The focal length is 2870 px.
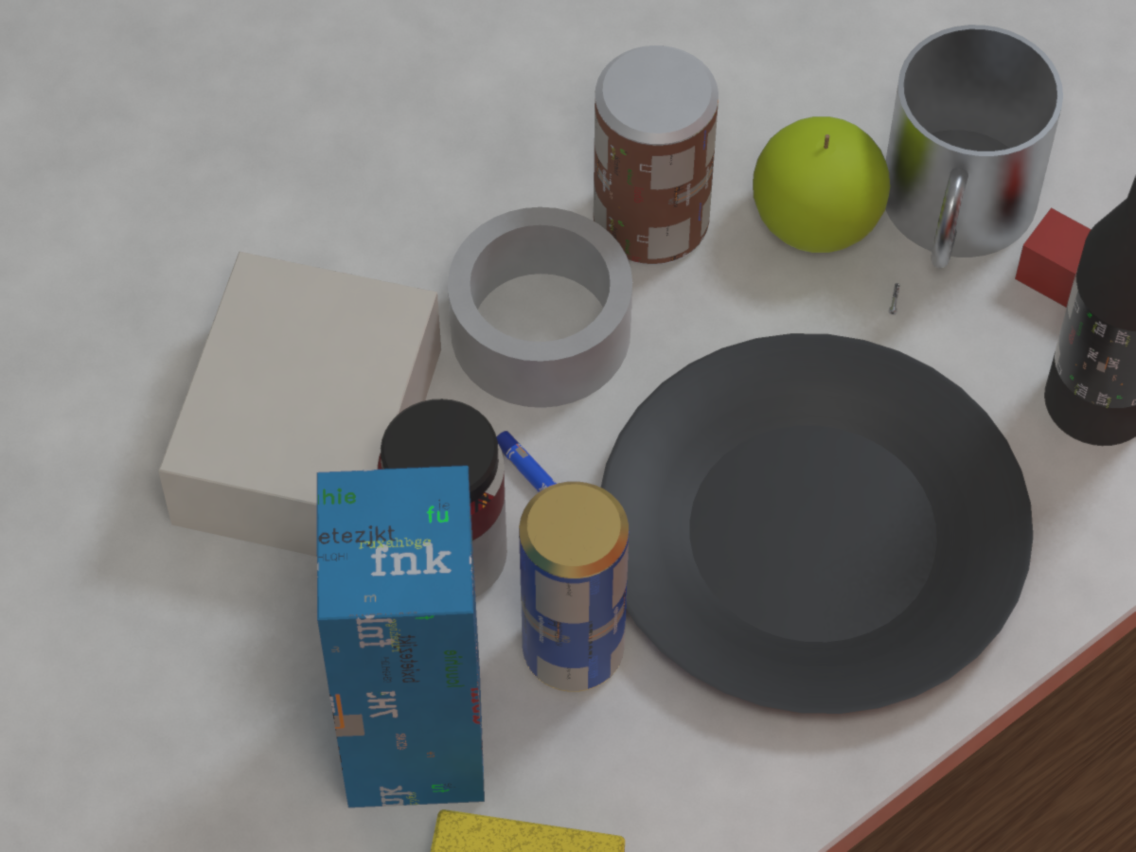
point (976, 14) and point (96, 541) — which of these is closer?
point (96, 541)

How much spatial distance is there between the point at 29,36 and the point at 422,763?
553 millimetres

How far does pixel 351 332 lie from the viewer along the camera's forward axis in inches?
59.99

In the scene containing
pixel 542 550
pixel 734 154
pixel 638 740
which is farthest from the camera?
pixel 734 154

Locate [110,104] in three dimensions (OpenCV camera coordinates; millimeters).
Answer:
(-267, -188, 1675)

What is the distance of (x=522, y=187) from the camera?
5.395 ft

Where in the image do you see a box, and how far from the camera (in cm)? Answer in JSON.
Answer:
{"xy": [293, 396], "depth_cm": 150.3}

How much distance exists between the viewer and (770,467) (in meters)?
1.54

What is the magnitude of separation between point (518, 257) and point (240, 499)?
22.3 cm

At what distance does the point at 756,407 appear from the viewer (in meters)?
1.56

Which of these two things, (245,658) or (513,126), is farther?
(513,126)

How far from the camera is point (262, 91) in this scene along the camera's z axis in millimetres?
1680

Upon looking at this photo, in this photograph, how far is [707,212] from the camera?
1.60 m

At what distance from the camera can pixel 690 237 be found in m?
1.60

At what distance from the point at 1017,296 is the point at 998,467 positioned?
12.4 cm

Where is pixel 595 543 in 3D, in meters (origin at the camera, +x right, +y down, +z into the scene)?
(0.013, 0.056, 1.374)

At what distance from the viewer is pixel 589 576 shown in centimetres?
137.0

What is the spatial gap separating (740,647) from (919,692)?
9.5cm
